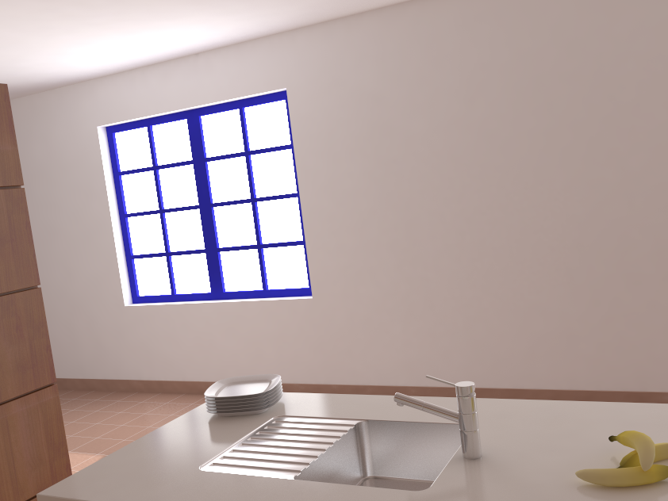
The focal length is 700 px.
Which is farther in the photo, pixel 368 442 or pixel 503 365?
pixel 503 365

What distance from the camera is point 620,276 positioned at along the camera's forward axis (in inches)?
156

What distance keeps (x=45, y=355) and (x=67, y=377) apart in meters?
3.47

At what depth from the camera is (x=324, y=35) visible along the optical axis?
14.9 feet

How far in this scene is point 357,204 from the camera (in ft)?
15.1

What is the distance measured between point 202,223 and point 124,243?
0.81m

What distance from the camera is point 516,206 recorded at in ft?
13.6

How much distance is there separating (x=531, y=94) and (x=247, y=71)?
1.91 metres

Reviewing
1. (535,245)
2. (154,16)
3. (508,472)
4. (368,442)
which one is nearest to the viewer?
(508,472)

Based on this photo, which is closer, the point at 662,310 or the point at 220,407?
the point at 220,407

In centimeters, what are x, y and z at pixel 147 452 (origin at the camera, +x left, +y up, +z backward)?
(50, -55, -189)

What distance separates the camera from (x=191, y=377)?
17.7 feet

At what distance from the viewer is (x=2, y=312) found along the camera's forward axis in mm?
2626

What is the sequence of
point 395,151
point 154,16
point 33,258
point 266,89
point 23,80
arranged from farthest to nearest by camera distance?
point 23,80 → point 266,89 → point 395,151 → point 154,16 → point 33,258

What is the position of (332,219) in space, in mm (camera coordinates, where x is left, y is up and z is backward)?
(14, 208, -4694)

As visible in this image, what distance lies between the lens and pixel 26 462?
2.67m

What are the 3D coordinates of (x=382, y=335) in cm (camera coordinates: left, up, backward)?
(-32, -56, -464)

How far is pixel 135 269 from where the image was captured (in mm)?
5661

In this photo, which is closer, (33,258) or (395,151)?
(33,258)

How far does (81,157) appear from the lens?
5.59 metres

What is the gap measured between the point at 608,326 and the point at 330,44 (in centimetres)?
241

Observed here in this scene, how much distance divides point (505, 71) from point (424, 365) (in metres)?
1.88

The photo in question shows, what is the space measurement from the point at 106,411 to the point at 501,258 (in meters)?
3.09
